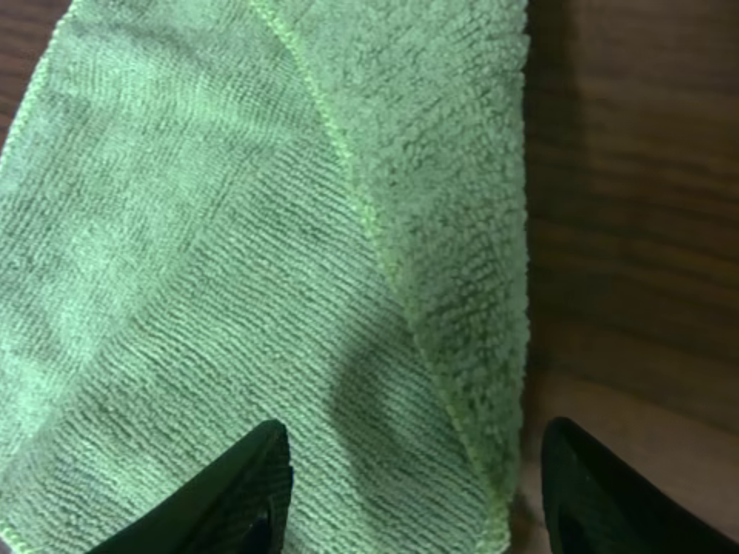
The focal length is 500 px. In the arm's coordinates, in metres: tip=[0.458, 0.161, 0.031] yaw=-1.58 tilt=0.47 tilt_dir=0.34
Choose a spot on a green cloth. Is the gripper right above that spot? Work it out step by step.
Green cloth: at (240, 263)
Going straight down, the gripper lands at: (425, 425)
Error right in the picture ≈ -0.050 m
Error up in the picture ≈ 0.038 m
Picture right, in the arm's axes = (cos(yaw), sin(yaw)) = (cos(-1.58), sin(-1.58)) = (-0.009, -1.000)
Picture up, in the arm's axes = (-sin(yaw), cos(yaw)) = (1.000, -0.009)
Move = error right × picture right + error up × picture up = -0.050 × (-0.009, -1.000) + 0.038 × (1.000, -0.009) = (0.038, 0.050) m
Target = tip + move = (0.458, 0.161) + (0.038, 0.050) = (0.496, 0.211) m
Length of the move = √(0.038² + 0.050²) = 0.063 m
Lined up (within 0.02 m)? 0.063 ≥ 0.02, so no
